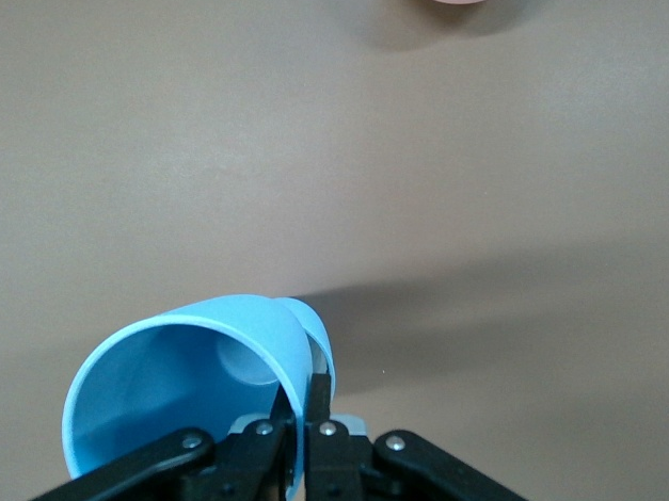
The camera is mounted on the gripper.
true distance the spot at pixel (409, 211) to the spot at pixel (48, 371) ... 0.327 metres
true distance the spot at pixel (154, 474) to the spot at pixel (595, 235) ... 0.357 metres
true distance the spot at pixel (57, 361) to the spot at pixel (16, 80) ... 0.227 metres
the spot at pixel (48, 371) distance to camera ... 0.342 metres
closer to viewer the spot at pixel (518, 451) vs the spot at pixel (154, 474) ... the spot at pixel (154, 474)
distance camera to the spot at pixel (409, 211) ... 0.332 metres
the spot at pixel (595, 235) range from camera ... 0.335 metres
